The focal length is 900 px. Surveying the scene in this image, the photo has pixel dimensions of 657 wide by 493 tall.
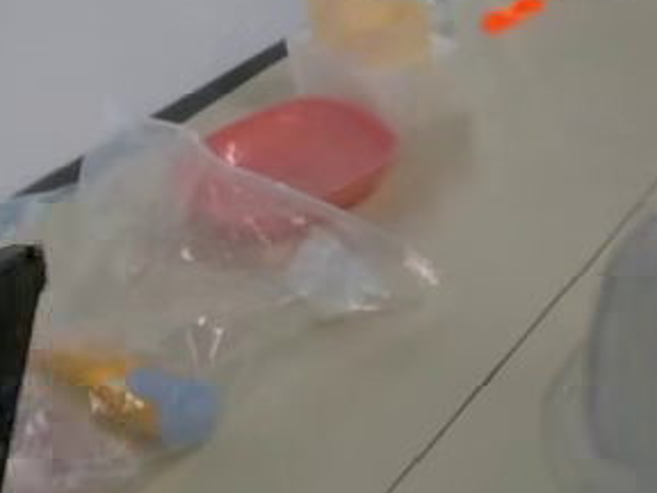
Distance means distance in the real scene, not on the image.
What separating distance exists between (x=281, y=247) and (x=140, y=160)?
12.8 centimetres

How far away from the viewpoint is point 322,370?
457 millimetres

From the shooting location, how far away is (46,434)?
1.291 ft

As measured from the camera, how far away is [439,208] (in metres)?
0.557

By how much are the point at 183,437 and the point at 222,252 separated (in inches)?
5.11

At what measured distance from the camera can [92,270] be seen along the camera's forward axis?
0.524 meters

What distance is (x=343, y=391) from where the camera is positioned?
0.442 meters

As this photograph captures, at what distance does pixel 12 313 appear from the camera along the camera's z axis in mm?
90

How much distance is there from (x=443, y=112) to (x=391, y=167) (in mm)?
66

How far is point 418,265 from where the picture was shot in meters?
0.476

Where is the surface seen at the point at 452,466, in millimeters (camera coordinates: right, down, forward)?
(52, 94, 392)

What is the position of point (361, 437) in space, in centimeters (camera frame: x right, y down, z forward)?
(1.4, 8.7, 41.7)

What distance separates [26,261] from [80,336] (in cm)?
38.6

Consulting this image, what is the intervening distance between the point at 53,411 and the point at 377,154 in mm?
277

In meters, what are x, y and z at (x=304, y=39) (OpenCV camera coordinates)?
(-0.019, -0.158, 0.684)

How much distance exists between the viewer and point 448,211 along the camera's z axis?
1.814 feet

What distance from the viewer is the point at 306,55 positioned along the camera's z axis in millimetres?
682
